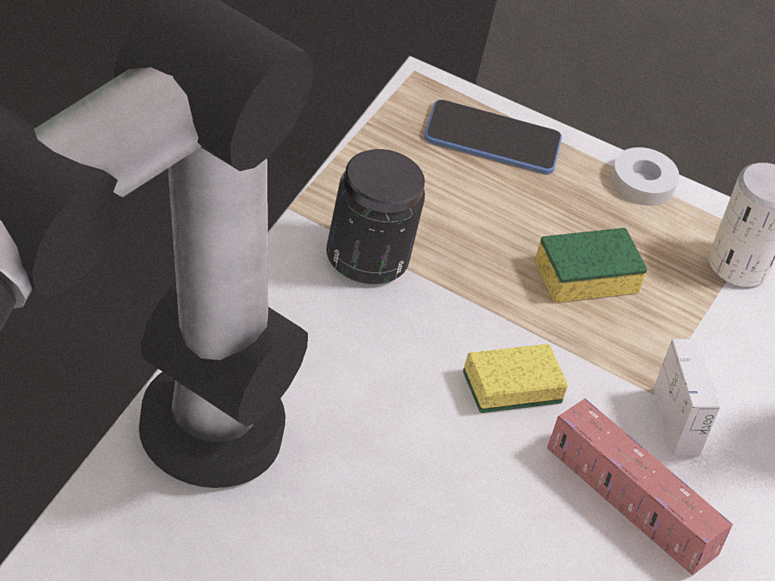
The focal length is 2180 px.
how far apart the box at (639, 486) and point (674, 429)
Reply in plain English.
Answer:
I get 0.11 meters.
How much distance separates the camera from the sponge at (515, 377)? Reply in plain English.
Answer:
Around 2.08 meters.
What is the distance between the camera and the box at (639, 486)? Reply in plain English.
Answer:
About 1.98 meters from the camera.
